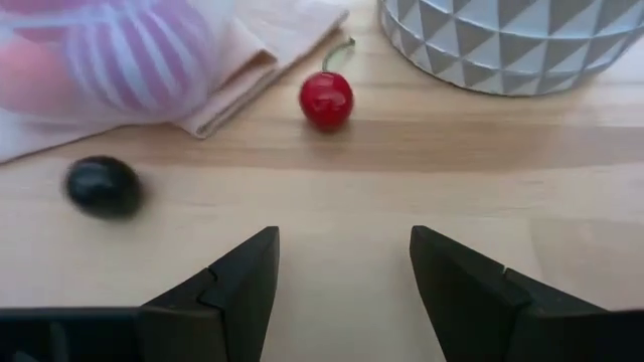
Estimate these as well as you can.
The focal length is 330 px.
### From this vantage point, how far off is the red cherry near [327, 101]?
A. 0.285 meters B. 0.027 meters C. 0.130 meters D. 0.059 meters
C.

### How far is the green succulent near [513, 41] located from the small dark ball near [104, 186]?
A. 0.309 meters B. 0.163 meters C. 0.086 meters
B.

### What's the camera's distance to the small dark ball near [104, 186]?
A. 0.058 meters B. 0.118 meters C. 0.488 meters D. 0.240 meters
B.

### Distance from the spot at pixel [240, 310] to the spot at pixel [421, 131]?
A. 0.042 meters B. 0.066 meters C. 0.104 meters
C.

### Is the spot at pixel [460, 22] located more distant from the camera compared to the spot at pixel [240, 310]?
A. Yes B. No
A.

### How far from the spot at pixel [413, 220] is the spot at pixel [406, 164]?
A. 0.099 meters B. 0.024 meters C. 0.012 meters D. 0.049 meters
B.

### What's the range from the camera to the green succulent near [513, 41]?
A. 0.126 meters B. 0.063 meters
A.

